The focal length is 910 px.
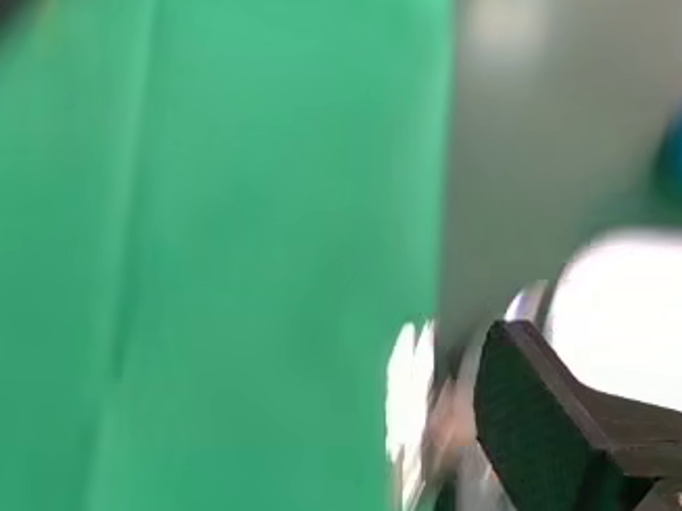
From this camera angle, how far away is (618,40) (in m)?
0.535

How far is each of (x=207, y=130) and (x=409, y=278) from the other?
120mm

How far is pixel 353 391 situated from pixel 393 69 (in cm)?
17.1

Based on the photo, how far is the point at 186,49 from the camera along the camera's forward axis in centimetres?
45.9

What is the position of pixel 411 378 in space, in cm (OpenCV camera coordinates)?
(3.0, 5.6, 42.5)

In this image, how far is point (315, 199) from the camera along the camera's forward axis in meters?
0.446

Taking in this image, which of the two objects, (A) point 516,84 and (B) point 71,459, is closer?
(B) point 71,459

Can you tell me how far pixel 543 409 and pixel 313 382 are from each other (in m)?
0.277

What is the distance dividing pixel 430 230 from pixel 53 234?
180 mm

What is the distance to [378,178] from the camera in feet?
1.505

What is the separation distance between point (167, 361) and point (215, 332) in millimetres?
26

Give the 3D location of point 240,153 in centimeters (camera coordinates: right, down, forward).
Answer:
(-5.0, -5.0, 44.5)

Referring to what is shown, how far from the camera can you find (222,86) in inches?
17.96

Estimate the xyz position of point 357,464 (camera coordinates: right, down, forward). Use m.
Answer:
(0.006, 0.091, 0.404)

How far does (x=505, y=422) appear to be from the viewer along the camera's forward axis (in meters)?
0.153

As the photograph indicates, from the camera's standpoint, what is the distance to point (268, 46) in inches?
18.56

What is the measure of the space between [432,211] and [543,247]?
60 millimetres

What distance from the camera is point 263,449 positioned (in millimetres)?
396

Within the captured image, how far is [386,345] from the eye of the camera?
1.403 feet
